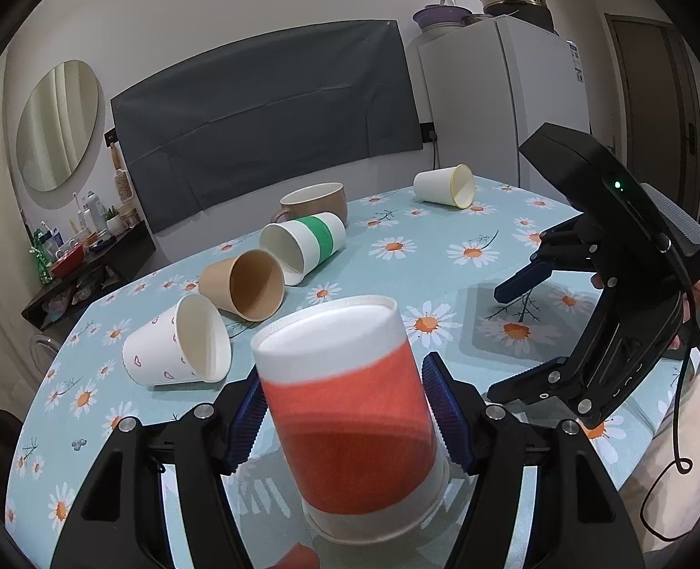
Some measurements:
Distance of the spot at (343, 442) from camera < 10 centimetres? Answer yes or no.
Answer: yes
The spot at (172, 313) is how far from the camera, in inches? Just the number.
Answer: 7.0
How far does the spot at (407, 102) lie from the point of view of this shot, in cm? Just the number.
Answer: 94.5
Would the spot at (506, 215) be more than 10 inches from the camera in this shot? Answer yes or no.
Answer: yes
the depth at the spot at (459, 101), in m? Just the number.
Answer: 0.810
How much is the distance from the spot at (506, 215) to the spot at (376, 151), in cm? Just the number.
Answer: 77.6
